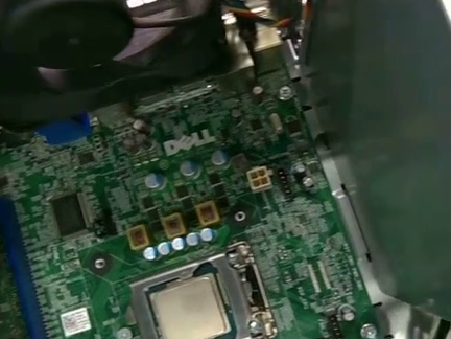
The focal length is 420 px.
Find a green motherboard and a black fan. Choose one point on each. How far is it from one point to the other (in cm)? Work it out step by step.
Green motherboard: at (185, 242), depth ~ 20.8 cm
Black fan: at (48, 45), depth ~ 12.3 cm
Difference in the image plane ~ 7.2 cm
Depth difference = 20.8 - 12.3 = 8.5 cm
Distance = sqrt(difference in the image plane**2 + depth difference**2) = sqrt(7.2**2 + 8.5**2) = 11.1 cm
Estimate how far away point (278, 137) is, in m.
0.223
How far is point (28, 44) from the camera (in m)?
0.120
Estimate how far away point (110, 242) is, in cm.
21.3
